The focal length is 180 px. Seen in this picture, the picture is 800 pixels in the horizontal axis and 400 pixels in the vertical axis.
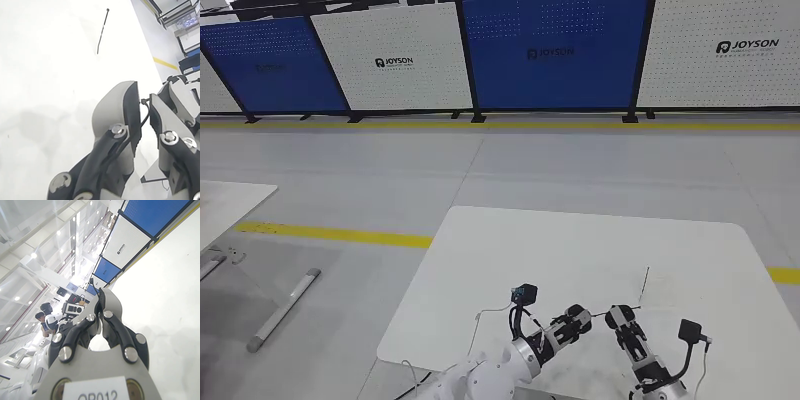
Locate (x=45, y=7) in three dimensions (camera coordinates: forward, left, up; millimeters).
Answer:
(280, 81, 144)

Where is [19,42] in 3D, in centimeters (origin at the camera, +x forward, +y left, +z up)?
(22.8, 9.4, 7.0)

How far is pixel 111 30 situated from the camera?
42.0cm

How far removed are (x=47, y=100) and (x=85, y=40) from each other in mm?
154

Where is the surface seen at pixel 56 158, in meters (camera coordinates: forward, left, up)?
(0.214, 0.048, -0.068)

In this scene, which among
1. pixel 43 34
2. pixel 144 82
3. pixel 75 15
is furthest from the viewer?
pixel 144 82

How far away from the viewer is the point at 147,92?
46.6cm

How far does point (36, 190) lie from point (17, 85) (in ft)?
0.37

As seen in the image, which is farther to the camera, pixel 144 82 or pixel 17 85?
pixel 144 82

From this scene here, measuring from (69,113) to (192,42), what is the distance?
3.92m

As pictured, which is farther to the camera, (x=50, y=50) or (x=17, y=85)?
(x=50, y=50)

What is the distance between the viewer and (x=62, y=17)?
301 mm

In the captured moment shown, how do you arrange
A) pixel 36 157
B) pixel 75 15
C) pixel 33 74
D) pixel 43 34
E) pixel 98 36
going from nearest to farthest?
pixel 36 157 < pixel 33 74 < pixel 43 34 < pixel 75 15 < pixel 98 36

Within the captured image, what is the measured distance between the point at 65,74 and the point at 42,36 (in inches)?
2.38

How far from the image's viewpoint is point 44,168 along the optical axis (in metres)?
0.20

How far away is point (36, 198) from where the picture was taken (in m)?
0.19

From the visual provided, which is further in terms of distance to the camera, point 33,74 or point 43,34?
point 43,34

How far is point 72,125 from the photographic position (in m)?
0.24

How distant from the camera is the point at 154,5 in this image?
3.17 m

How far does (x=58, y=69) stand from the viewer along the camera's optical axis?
0.26 m

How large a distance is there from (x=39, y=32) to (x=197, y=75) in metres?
1.03

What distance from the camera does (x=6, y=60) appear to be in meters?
0.21

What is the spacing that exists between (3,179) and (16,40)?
15.1 centimetres
